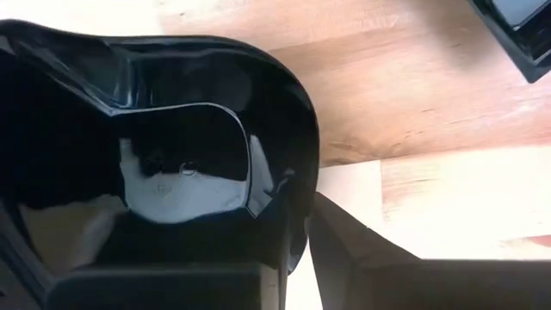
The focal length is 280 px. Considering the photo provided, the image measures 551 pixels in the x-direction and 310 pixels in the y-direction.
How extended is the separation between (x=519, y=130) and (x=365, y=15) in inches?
2.73

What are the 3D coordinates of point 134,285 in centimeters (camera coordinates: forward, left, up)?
(3.5, 1.7, -1.6)

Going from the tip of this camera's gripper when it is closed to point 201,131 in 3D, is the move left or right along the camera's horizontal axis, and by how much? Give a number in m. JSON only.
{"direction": "left", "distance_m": 0.036}

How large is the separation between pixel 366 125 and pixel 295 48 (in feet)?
0.12

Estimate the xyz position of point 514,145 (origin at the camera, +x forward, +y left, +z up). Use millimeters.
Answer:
(100, -88, 4)

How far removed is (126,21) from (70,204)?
0.07 meters

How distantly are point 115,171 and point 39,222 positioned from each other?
4.0 centimetres

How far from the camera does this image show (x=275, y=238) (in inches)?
2.68

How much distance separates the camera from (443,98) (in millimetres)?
94

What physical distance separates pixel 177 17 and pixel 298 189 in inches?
2.81

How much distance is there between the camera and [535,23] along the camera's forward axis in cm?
7.7

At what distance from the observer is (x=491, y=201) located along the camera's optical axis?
11.0cm

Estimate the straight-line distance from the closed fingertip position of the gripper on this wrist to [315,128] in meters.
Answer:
0.03

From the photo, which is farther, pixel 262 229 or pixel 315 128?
pixel 315 128

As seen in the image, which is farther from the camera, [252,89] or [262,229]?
[252,89]

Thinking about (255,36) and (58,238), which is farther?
(58,238)

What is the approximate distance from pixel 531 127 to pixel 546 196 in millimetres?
32

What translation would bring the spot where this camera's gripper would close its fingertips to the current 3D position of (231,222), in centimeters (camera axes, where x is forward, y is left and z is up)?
(0.1, 2.7, -0.7)

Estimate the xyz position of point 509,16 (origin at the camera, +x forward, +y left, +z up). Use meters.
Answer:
(0.078, -0.067, 0.039)

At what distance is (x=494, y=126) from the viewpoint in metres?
0.10

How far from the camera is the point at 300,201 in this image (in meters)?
0.11

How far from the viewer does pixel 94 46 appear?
92 mm

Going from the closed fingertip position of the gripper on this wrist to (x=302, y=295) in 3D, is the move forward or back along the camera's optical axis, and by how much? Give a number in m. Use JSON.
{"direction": "forward", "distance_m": 0.025}

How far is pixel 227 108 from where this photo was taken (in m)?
0.10

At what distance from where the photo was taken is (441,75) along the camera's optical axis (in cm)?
9.1
